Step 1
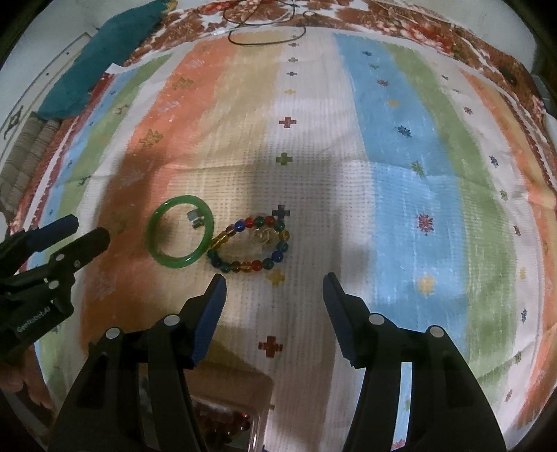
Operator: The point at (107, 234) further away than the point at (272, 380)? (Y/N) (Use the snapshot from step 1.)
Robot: N
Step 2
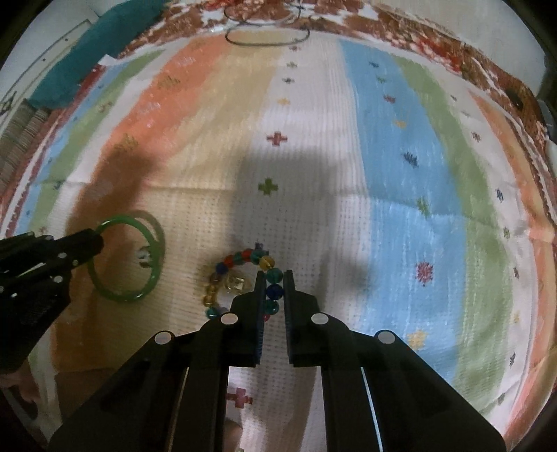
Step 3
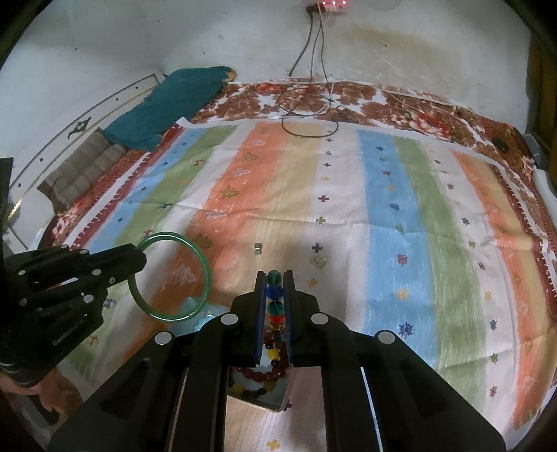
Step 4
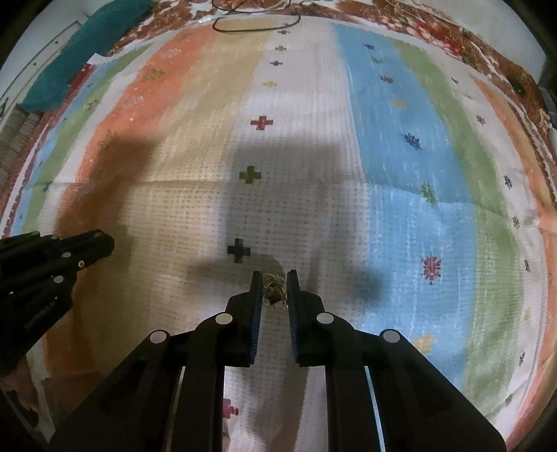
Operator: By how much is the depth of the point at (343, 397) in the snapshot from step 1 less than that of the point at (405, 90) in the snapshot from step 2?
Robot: 0.112 m
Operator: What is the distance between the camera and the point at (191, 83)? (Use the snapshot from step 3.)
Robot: Around 0.749 m
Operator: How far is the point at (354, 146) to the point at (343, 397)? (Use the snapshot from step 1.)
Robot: Around 0.235 m
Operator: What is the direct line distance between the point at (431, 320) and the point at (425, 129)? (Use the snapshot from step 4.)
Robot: Around 0.183 m
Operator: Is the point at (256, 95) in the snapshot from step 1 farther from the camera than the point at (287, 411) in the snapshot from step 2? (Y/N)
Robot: Y
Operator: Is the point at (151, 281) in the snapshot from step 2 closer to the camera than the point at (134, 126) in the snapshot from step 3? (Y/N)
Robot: Y
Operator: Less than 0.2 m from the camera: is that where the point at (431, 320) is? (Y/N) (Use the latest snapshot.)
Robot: Y
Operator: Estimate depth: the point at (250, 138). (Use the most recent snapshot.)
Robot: Around 0.165 m
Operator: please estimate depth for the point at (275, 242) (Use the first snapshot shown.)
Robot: Around 0.180 m
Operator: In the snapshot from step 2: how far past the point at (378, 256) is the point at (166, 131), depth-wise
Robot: Around 0.056 m
